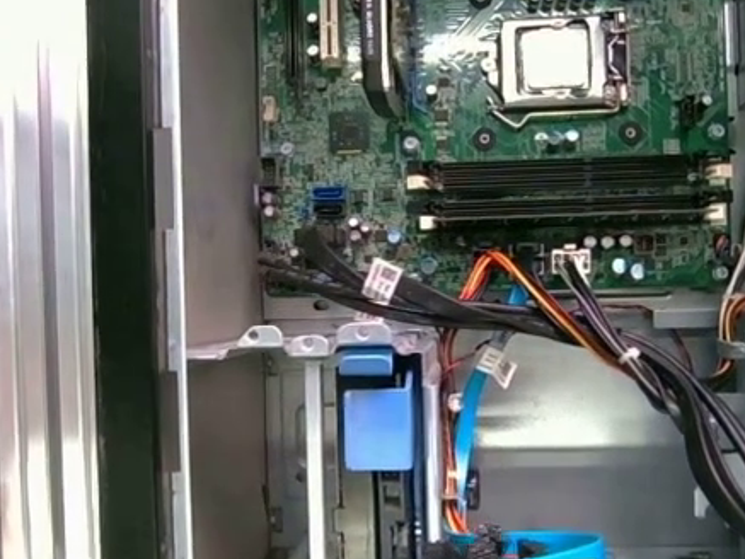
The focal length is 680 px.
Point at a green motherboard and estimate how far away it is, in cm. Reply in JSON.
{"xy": [493, 63], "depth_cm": 35.3}
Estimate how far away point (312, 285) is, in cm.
30.8
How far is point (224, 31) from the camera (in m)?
0.32
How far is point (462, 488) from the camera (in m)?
0.30
